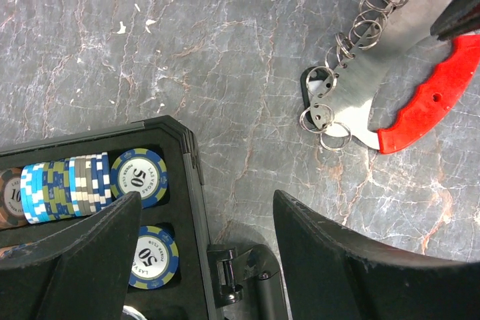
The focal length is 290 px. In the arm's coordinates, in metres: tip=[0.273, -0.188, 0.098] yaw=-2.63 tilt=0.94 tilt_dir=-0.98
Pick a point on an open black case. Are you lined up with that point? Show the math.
Open black case: at (189, 167)
Spot straight below the gripper: (218, 189)
Offset right in the image ≈ -0.014 m
Offset up in the image ≈ 0.016 m
Image right, in the arm's axes = (cos(yaw), sin(yaw)) = (cos(-2.63), sin(-2.63)) = (-0.872, -0.490)
Image up, in the arm's axes = (-sin(yaw), cos(yaw)) = (0.490, -0.872)
Move = offset right × image right + offset up × image up = -0.014 × (-0.872, -0.490) + 0.016 × (0.490, -0.872) = (0.020, -0.007) m
Goal = tip + move = (0.273, -0.188) + (0.020, -0.007) = (0.293, -0.195) m
Length of the move = √(0.020² + (-0.007)²) = 0.021 m
Lined up (within 0.02 m)? 0.021 ≥ 0.02, so no
